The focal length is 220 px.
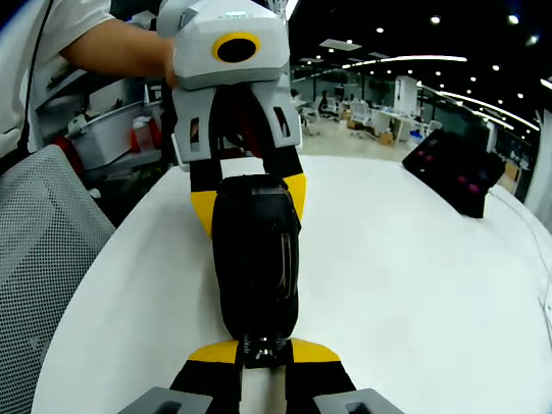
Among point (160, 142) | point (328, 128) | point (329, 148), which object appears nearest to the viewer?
point (160, 142)

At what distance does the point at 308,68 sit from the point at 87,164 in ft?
17.672

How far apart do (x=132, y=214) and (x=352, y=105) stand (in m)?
5.245

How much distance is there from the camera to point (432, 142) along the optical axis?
0.382 meters

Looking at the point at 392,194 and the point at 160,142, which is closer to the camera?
the point at 392,194

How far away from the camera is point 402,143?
12.261ft

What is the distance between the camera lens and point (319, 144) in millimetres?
3252

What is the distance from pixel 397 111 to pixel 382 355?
224.65 inches

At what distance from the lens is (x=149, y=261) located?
182mm

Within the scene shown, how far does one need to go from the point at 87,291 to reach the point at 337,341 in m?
0.229

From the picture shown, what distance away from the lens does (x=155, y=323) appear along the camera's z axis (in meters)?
0.124

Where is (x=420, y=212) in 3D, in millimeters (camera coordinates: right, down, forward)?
(210, 2, 263)

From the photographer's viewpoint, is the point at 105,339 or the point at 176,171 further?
the point at 176,171

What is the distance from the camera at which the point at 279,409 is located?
8.0cm

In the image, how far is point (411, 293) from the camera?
148 mm

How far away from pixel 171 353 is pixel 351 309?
0.131 m

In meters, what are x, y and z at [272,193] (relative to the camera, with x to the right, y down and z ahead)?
(-0.001, -0.007, 0.108)

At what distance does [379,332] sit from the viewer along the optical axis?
120 millimetres

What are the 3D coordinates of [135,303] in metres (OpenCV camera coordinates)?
(-0.116, 0.076, 0.137)

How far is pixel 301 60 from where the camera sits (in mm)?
4535

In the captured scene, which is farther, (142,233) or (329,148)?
(329,148)

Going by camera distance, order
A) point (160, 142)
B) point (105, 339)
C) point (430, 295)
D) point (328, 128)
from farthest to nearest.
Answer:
point (328, 128) → point (160, 142) → point (430, 295) → point (105, 339)

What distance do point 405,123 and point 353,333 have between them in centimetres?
464.0
